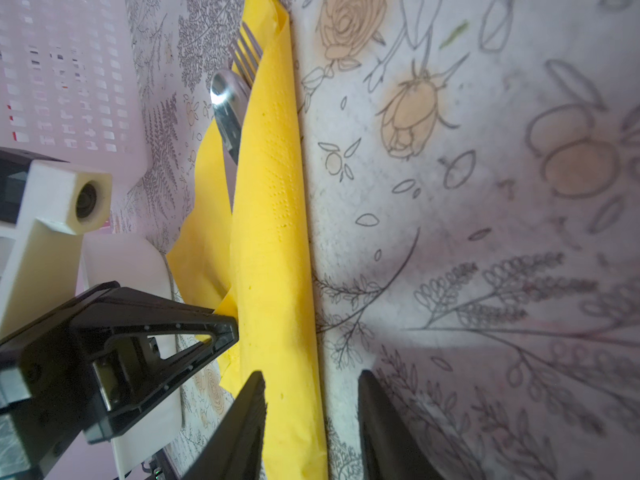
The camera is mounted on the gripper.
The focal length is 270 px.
Query: How far does point (x=491, y=258) lie from the point of view of this shot, in m? Roughly is fine.
Result: roughly 0.07 metres
Query: Estimate the camera's range to point (x=40, y=199). Report lengths in m. Roughly is fine.
Result: roughly 0.12 metres
Query: Could you check which is nearer to the camera, point (x=115, y=327) or point (x=390, y=101)?
Result: point (x=390, y=101)
Query: What is the true 3D distance from point (x=115, y=327) to point (x=390, y=101), in m? Roughly is fine.
Result: roughly 0.16 metres
Query: Point (x=413, y=99) is how far from the camera, in m? Roughly is fine.
Result: roughly 0.07 metres
Query: Give me the range from the camera to point (x=363, y=229). Report lengths in m. Roughly is fine.
Result: roughly 0.09 metres
Query: Give me the depth of point (x=457, y=464). Report lengths in m. Roughly is fine.
Result: roughly 0.08 metres
